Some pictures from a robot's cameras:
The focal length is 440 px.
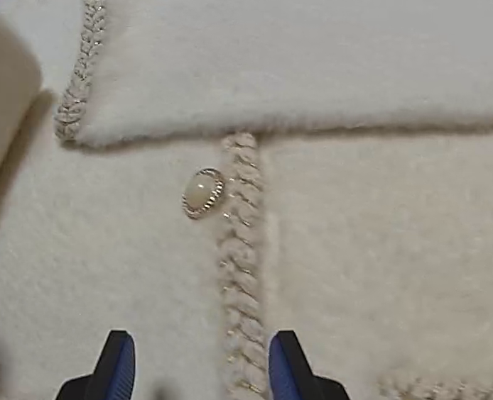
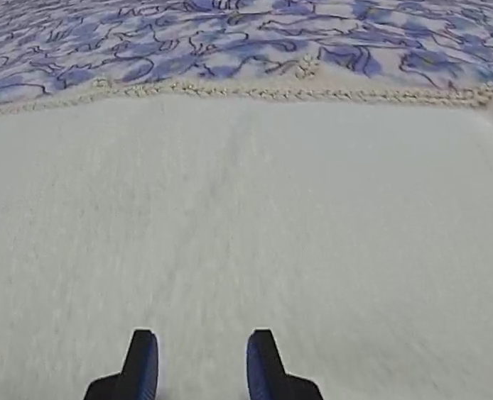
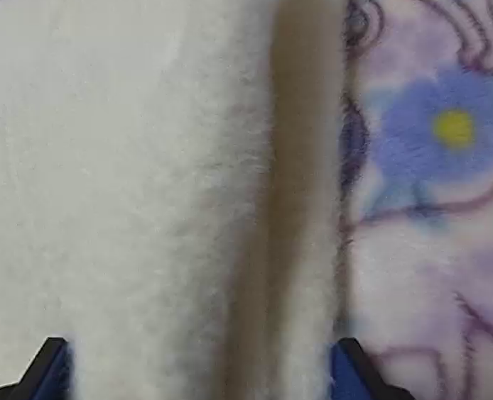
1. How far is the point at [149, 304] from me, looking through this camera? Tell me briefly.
The point at [149, 304] sits about 0.092 metres away.
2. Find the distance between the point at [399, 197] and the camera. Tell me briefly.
Approximately 0.121 metres.
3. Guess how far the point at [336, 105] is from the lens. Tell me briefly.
It's about 0.132 metres away.
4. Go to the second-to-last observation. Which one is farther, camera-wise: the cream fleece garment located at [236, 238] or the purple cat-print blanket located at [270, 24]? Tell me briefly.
The purple cat-print blanket is deeper.
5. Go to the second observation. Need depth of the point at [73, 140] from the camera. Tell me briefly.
Its depth is about 0.290 metres.
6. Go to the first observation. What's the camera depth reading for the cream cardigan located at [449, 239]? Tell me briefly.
Somewhere near 0.155 metres.
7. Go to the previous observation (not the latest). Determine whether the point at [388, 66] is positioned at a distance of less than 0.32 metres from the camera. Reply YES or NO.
NO
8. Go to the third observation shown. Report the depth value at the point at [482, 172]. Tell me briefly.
I'd say 0.109 metres.
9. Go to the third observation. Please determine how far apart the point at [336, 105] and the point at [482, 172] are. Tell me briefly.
Roughly 0.049 metres.
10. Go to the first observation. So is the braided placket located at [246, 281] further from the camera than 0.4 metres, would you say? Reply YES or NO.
NO
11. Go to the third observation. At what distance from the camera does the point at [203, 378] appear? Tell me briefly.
Maybe 0.090 metres.
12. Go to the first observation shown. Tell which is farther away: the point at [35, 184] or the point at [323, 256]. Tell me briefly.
The point at [35, 184] is the farther one.
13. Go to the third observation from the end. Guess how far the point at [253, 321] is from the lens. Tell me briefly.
It's roughly 0.152 metres from the lens.
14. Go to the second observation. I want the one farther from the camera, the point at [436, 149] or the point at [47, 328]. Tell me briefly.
The point at [436, 149] is further away.
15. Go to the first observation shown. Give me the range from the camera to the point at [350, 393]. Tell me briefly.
Looks like 0.133 metres.
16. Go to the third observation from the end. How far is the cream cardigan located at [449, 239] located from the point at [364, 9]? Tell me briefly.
It comes to 0.141 metres.
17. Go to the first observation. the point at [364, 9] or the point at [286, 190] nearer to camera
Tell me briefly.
The closer one is the point at [286, 190].
